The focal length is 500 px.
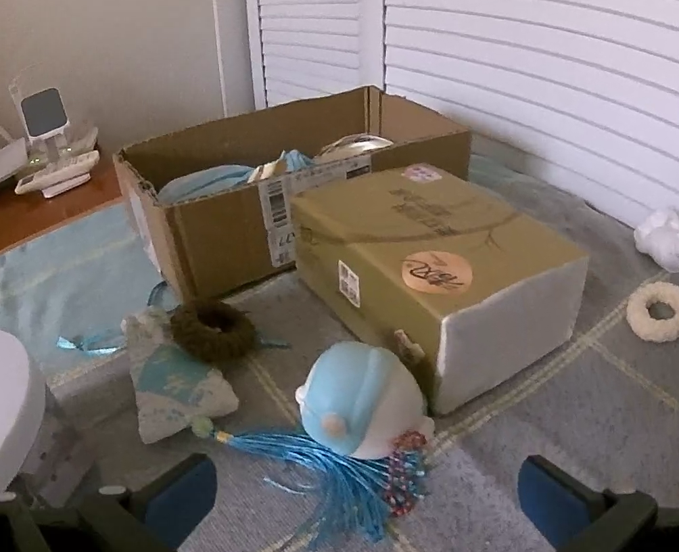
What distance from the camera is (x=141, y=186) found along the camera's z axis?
0.907 feet

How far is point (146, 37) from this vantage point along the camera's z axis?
32.84 inches

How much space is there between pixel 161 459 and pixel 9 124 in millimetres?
839

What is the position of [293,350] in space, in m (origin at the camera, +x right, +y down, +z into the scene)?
(-0.024, 0.038, 0.259)

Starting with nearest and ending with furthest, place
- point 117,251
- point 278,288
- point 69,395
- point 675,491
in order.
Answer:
1. point 675,491
2. point 69,395
3. point 278,288
4. point 117,251

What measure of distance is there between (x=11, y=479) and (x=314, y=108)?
1.182ft

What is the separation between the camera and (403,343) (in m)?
0.213

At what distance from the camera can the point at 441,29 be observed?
0.476m

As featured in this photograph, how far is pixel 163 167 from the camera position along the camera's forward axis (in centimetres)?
36.5

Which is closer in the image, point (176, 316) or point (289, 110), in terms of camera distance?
point (176, 316)

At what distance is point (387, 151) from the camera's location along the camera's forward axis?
0.309m

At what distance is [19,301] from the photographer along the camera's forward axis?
0.317m

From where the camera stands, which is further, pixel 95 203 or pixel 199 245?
pixel 95 203

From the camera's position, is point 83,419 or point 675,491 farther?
point 83,419

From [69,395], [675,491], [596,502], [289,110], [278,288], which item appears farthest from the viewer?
[289,110]

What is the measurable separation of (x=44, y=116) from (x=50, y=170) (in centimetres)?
8.3

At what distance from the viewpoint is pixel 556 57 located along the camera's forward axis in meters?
0.377

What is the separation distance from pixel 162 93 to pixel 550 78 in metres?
0.761

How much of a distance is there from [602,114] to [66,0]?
34.22 inches

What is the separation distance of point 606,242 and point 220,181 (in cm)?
27.2

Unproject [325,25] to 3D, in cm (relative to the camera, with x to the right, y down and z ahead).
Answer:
(-2.5, -38.2, 69.9)

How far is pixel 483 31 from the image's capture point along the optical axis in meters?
0.433

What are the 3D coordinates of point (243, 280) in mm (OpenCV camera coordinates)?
(-57, 2, 300)
